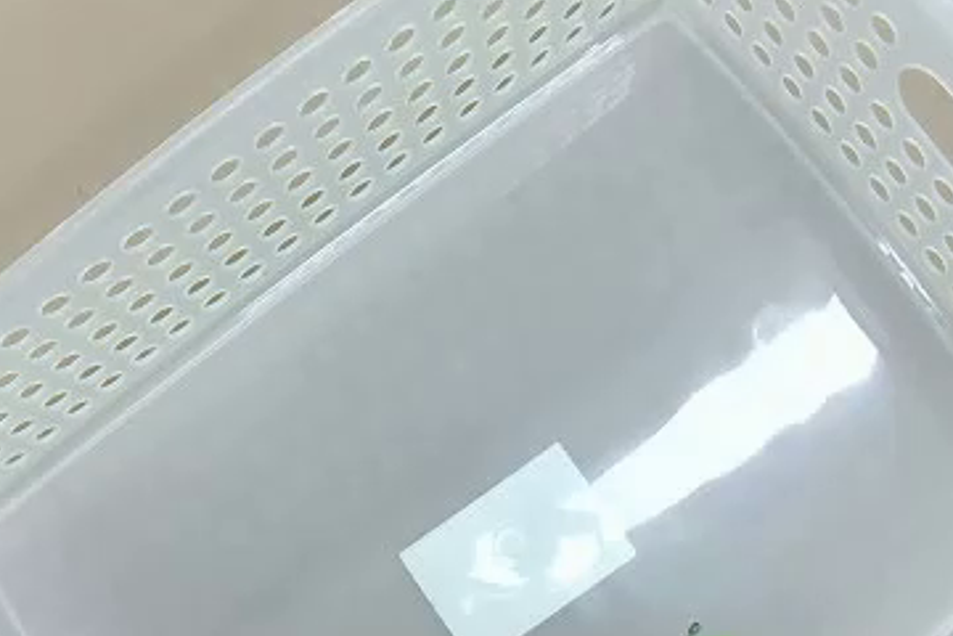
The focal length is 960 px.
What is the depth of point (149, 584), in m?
0.251
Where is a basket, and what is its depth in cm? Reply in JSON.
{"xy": [655, 276], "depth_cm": 24.2}
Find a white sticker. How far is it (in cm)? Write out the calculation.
Position in the image: (536, 541)
Opposite edges: (438, 610), (596, 499)
Span in pixels = √((596 − 438)² + (610 − 499)²) = 193 px
Physical span ≈ 4.9 cm
Distance from the camera = focal length × physical span ÷ span in pixels = 960 × 4.9 ÷ 193 = 24.4 cm
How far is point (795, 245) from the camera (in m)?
0.237
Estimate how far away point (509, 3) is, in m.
0.209
